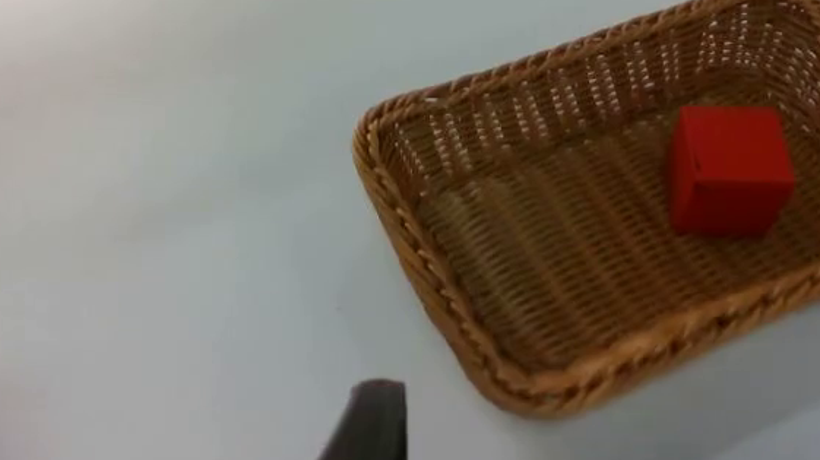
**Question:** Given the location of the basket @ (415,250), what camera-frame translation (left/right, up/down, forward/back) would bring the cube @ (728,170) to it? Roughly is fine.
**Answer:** Left: 15 cm, then down: 4 cm, then back: 2 cm.

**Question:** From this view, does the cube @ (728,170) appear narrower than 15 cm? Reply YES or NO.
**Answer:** YES.

